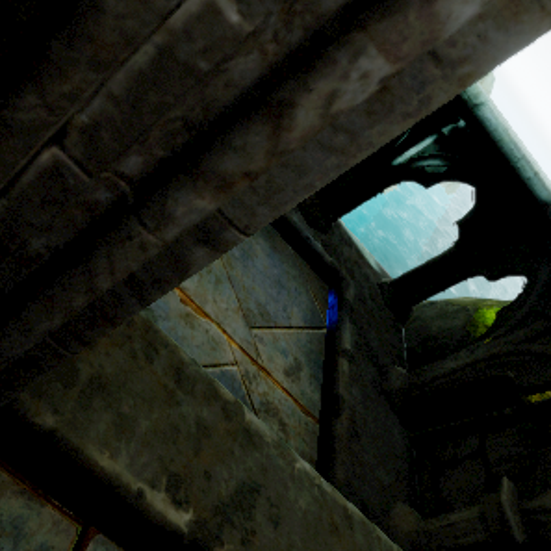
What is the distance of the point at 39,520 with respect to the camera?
4.93 feet

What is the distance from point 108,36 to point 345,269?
12.1 ft

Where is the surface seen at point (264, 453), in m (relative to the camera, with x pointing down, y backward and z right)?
(0.64, -2.18, -0.05)

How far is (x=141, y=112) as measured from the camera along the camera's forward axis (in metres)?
0.65

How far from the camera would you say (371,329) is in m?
4.01

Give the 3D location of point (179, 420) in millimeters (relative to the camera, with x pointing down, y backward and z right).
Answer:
(466, -1908, -319)

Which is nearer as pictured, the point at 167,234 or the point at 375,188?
the point at 167,234

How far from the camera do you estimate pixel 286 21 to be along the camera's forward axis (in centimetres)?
63

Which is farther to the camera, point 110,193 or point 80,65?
point 110,193

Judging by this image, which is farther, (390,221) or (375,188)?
(390,221)

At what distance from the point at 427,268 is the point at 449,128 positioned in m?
1.05

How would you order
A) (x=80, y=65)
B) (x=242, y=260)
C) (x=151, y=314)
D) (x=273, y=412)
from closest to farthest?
(x=80, y=65)
(x=151, y=314)
(x=273, y=412)
(x=242, y=260)

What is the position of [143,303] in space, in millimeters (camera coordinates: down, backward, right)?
(50, -1077, -247)

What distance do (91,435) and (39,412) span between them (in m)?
0.17

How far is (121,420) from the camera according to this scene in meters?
1.71

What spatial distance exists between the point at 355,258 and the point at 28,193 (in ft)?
12.5

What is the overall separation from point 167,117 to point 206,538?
56.7 inches

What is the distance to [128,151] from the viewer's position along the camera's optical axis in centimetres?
72

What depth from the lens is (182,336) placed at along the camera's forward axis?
2612mm

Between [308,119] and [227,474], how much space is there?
5.12 ft

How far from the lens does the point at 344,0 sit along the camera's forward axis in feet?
2.03

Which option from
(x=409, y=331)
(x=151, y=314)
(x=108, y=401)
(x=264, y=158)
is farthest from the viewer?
(x=409, y=331)

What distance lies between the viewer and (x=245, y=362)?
290cm
